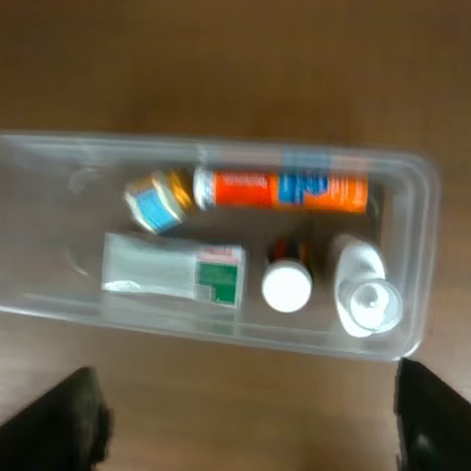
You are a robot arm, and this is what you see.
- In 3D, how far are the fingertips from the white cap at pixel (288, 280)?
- 16.9 centimetres
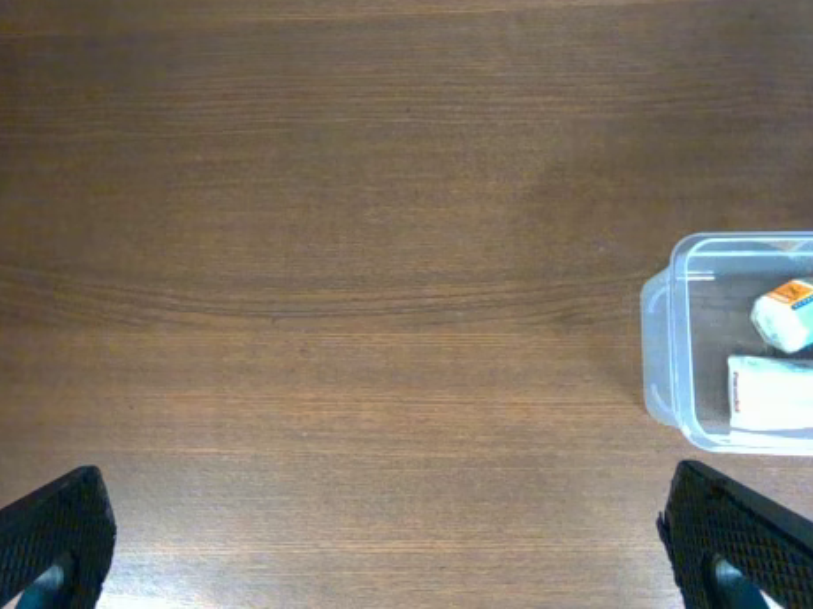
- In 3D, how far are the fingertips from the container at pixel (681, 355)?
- 30.7 centimetres
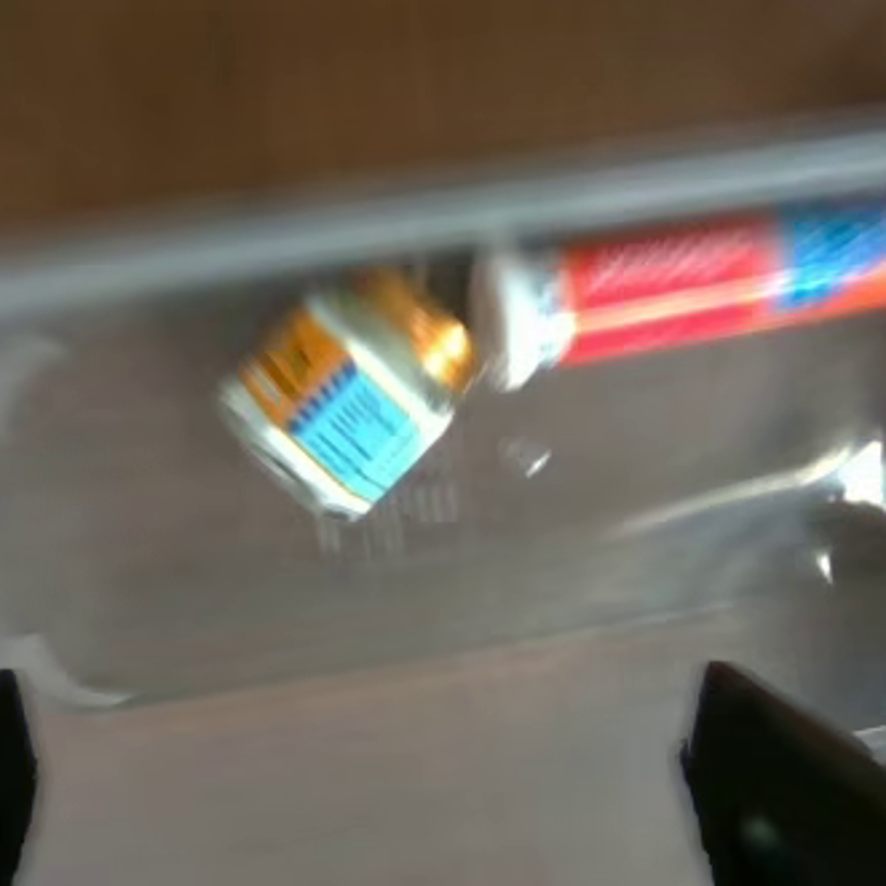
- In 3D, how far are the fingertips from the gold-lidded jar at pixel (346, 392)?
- 12.4 centimetres
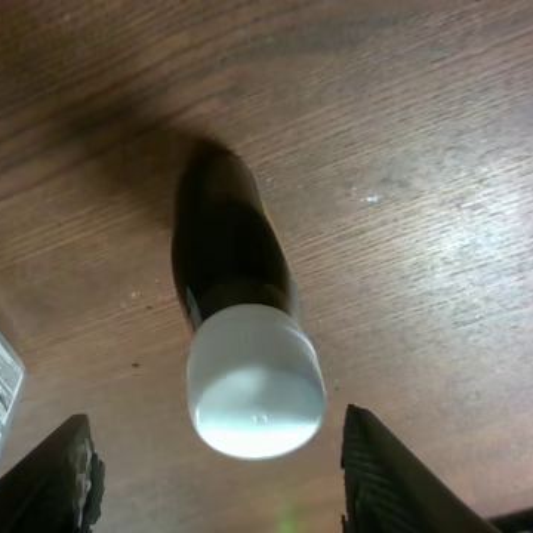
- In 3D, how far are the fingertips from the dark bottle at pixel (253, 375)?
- 1.7 centimetres
